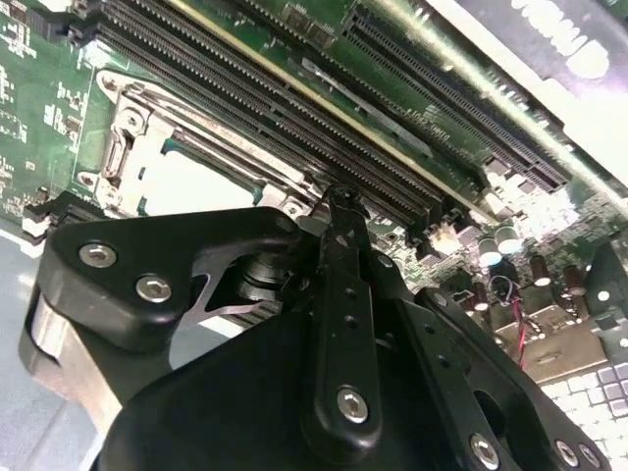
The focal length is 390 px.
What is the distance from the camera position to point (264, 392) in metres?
0.07

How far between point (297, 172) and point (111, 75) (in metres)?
0.07

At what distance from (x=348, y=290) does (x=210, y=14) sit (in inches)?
3.56

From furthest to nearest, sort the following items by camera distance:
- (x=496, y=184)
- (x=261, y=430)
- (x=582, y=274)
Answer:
(x=582, y=274) → (x=496, y=184) → (x=261, y=430)

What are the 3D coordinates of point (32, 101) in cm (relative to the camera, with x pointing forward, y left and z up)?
(15.1, 10.9, 5.2)

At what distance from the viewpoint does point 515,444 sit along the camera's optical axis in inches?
3.23

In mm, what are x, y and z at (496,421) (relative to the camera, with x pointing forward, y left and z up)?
(88, -42, -43)

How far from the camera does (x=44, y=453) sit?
166 mm

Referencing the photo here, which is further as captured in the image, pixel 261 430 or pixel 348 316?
pixel 348 316

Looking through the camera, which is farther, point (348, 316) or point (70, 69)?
point (70, 69)

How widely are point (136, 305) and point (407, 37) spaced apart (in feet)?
0.32

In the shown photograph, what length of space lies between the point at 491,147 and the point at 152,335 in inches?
4.44

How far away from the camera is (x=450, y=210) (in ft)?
0.46

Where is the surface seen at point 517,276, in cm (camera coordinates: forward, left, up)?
(16.8, -8.9, -1.8)

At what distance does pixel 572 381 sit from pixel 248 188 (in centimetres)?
15.4

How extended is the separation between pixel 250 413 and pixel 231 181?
107 mm

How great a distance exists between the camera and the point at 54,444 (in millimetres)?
170

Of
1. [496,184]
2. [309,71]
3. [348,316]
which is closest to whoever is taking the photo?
[348,316]

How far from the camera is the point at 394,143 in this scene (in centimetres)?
13.7

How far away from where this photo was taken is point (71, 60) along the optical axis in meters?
0.14

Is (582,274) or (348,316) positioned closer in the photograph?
(348,316)

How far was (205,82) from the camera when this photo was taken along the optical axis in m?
0.13

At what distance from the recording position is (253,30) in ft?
0.38
